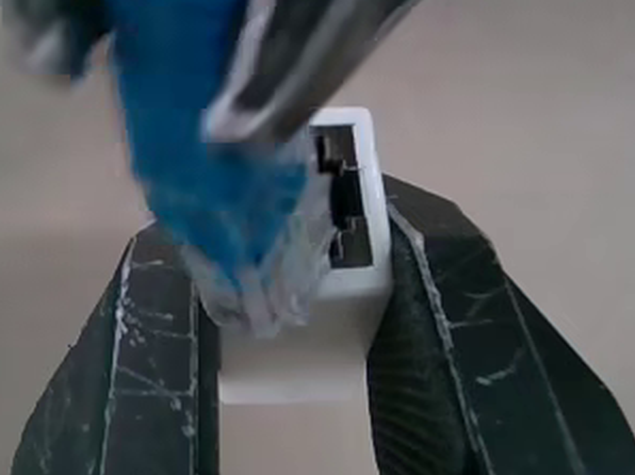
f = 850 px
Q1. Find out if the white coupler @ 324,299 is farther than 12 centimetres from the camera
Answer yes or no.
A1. no

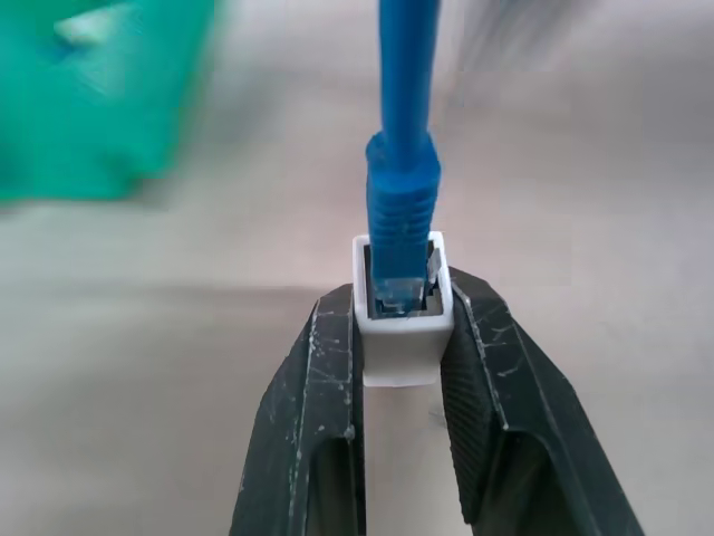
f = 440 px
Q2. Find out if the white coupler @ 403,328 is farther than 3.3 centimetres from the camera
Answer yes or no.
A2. yes

